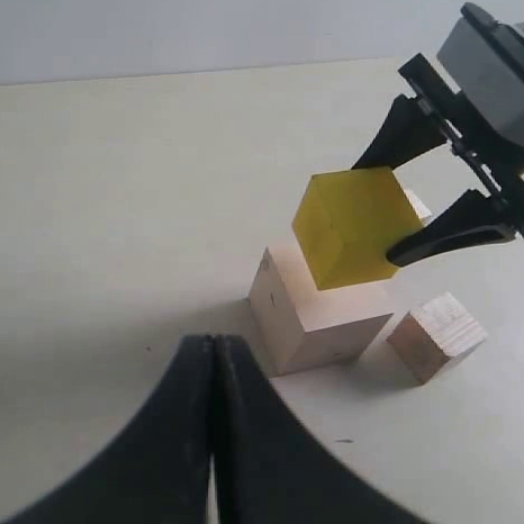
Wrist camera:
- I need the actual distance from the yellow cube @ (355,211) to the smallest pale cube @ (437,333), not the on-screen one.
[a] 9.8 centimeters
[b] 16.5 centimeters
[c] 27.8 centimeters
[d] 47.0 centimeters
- [b] 16.5 centimeters
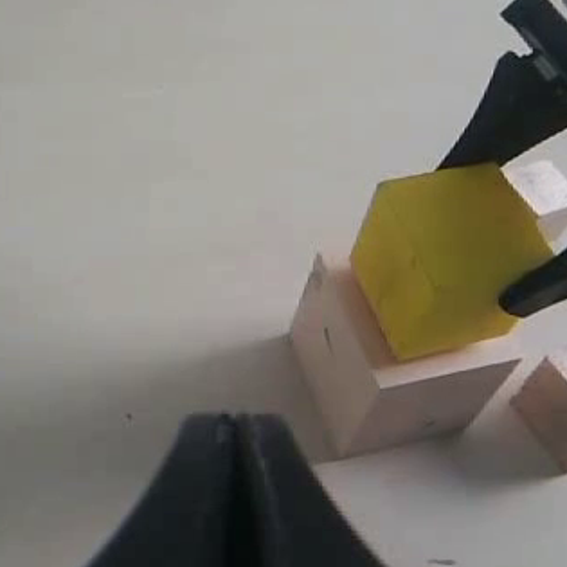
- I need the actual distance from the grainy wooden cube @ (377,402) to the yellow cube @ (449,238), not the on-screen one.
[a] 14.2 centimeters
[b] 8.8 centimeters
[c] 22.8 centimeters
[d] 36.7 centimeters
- [b] 8.8 centimeters
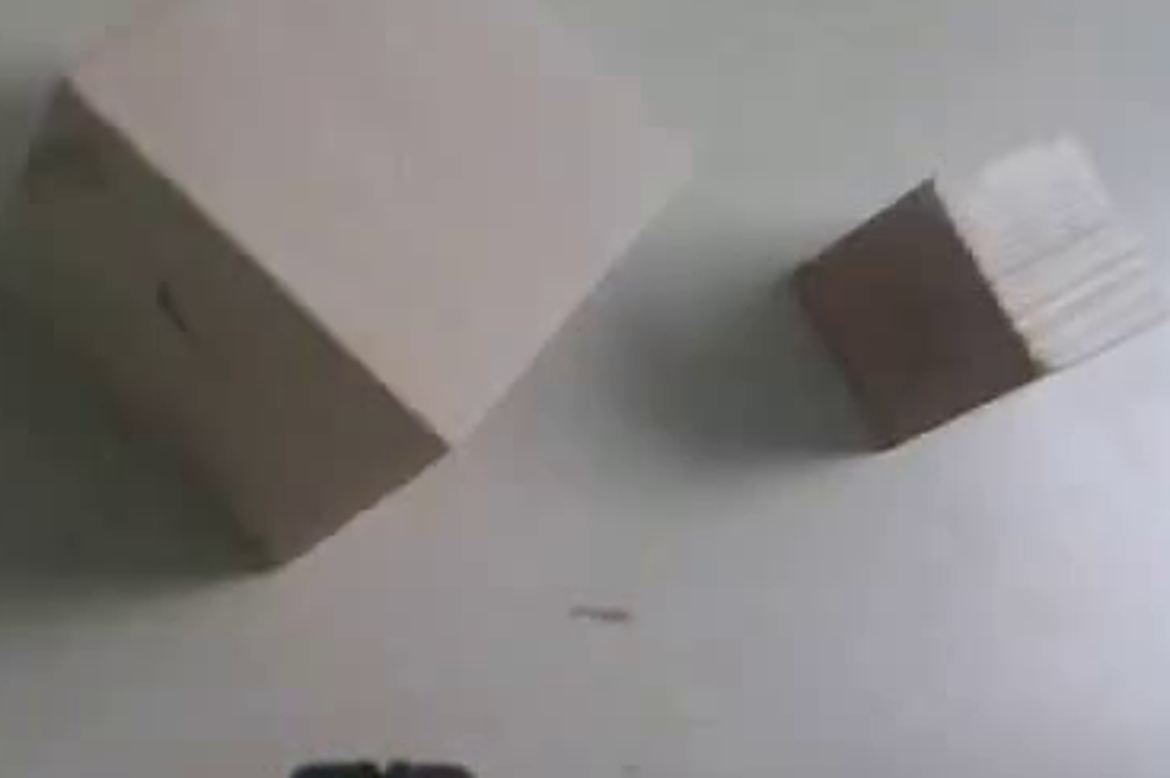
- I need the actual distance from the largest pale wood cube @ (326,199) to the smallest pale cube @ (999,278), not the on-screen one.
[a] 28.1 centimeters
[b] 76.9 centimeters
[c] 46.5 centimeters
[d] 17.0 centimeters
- [d] 17.0 centimeters
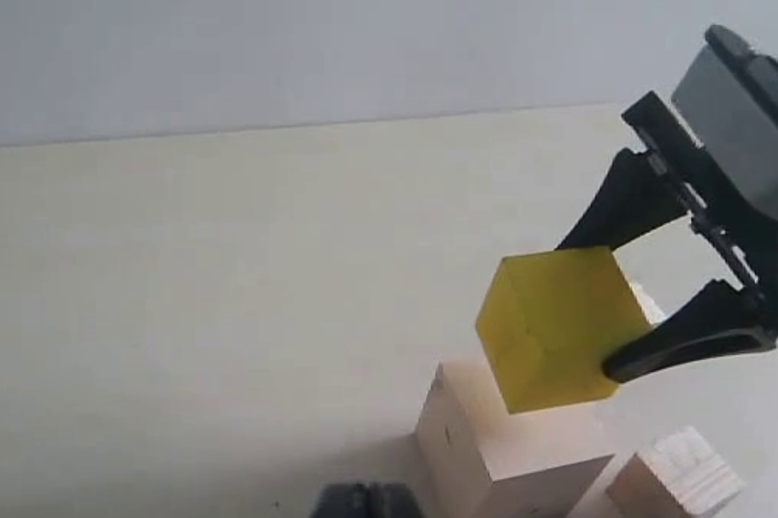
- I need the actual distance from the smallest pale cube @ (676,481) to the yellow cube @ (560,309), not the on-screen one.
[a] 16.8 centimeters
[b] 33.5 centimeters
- [a] 16.8 centimeters
